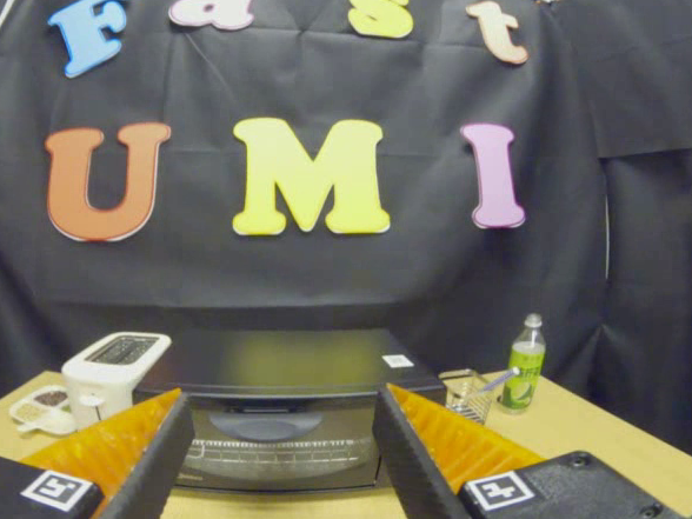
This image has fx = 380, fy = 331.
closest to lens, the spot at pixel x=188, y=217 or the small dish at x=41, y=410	The small dish at x=41, y=410.
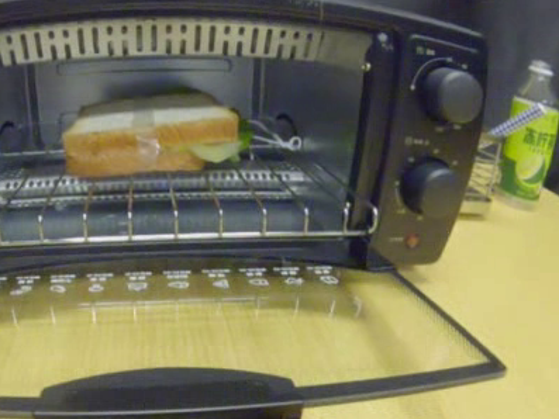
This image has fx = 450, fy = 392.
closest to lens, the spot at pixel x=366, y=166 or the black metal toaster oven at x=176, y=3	The black metal toaster oven at x=176, y=3.
